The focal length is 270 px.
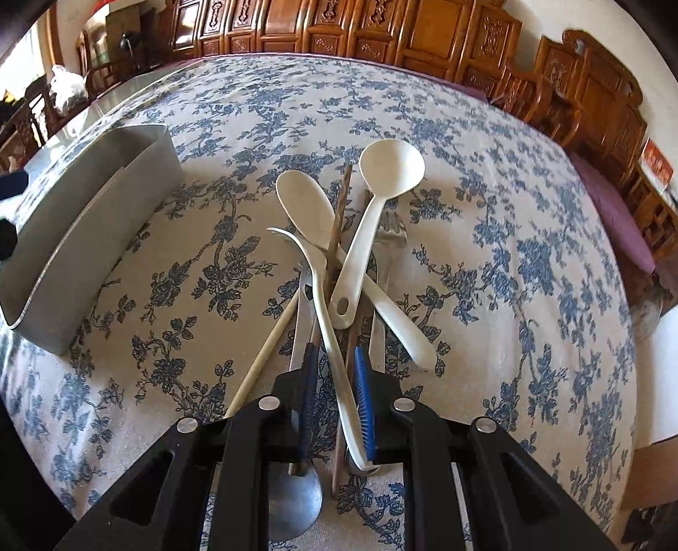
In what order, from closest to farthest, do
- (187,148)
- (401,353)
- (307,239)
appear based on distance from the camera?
(401,353)
(307,239)
(187,148)

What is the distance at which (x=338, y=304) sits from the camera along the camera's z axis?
145mm

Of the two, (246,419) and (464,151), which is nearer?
(246,419)

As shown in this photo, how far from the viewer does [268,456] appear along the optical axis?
6.1 cm

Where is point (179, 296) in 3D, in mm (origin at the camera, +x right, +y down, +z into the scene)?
(-101, 12, 148)

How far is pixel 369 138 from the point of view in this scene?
0.260 metres

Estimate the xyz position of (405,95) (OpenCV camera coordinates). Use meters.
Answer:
(0.110, -0.301, 0.362)

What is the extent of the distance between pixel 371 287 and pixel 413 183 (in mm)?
103

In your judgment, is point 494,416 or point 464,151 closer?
point 494,416

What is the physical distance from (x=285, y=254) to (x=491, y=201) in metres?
0.204

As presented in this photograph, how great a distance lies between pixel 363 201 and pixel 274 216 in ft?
0.230

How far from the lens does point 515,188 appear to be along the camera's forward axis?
0.251 meters

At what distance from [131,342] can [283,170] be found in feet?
0.591

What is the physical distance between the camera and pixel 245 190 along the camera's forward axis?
0.662ft

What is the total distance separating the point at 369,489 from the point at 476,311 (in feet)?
0.420

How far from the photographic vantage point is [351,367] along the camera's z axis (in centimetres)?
13.6

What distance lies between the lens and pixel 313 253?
155 millimetres

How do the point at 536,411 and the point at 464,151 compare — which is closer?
the point at 536,411

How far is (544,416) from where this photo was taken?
123 mm

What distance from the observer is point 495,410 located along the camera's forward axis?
0.415 feet

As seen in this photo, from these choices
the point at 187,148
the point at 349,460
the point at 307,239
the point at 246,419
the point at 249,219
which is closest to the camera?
the point at 246,419

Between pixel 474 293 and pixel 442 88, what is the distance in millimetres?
499

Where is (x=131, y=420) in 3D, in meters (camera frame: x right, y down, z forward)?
(-0.122, 0.083, 0.103)
